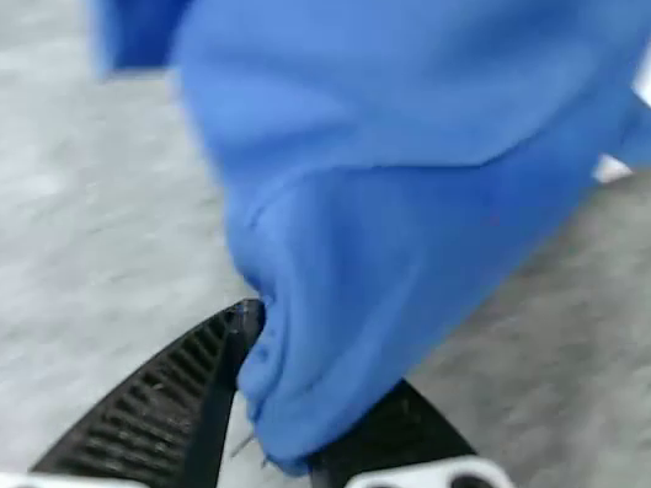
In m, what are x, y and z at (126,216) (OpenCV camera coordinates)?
(-0.046, -0.006, 0.125)

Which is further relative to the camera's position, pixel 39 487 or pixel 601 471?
pixel 601 471

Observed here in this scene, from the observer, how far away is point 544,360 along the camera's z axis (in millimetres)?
145

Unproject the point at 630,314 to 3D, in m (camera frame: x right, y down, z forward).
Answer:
(0.075, 0.017, 0.144)

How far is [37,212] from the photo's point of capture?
0.403ft

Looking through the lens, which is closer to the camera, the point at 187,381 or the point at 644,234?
the point at 187,381

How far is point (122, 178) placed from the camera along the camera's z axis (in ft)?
0.405

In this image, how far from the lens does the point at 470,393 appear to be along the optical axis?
0.145 meters

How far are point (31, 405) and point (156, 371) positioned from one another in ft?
0.166

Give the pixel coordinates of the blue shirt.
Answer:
(426, 114)

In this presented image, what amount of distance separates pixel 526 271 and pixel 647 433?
0.056 metres

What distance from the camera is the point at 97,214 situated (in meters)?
0.124

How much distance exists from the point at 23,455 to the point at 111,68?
9.5cm

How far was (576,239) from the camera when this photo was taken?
0.139 meters

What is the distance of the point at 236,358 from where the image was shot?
0.117 meters

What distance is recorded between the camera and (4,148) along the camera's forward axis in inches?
4.67

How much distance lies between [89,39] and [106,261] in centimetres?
4.9

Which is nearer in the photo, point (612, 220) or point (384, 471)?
point (384, 471)
